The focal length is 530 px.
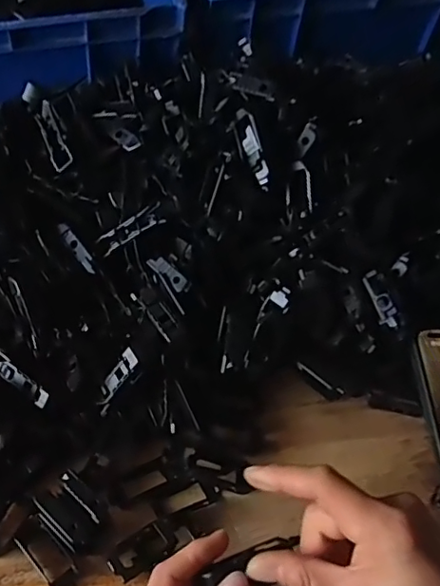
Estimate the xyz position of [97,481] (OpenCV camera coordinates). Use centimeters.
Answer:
(-8.7, 13.5, 35.3)

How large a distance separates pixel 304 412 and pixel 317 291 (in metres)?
0.093

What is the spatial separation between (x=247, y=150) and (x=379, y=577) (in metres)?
0.321

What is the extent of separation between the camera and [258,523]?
35.6 cm

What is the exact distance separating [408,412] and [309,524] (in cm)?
16.9

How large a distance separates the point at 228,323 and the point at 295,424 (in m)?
0.094

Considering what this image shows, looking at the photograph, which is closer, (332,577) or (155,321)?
(332,577)

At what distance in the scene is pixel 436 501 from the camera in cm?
37.3

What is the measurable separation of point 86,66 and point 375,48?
0.316 m

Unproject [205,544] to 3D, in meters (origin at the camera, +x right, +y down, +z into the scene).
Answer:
(-0.007, 0.143, 0.282)

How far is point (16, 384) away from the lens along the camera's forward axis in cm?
37.8

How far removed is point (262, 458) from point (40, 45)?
17.49 inches

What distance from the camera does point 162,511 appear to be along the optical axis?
0.347 meters

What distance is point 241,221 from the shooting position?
459 mm

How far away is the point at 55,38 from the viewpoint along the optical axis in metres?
0.551

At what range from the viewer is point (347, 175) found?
468 millimetres

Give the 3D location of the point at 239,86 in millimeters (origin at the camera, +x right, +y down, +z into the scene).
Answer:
(10, -156, 478)

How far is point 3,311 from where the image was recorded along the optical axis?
40.7cm

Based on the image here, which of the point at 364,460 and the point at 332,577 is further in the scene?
the point at 364,460

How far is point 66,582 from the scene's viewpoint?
0.304m
